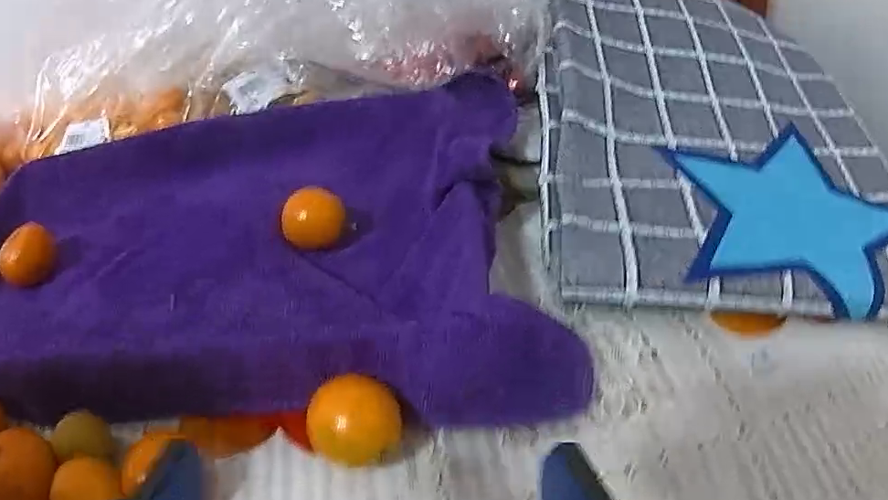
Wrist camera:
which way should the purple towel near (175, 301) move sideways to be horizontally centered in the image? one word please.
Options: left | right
right
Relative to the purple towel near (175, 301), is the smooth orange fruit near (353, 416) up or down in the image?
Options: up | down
down
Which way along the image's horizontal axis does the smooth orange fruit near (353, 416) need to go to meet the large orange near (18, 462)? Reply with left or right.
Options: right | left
left
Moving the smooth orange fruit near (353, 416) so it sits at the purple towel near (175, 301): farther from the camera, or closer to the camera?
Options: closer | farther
farther
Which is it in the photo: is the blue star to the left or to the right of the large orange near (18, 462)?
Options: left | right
right
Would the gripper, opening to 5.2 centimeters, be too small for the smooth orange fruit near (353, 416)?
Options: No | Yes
No
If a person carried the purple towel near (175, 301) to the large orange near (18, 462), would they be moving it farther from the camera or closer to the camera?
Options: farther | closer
closer
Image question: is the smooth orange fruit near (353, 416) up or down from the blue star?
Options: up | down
down
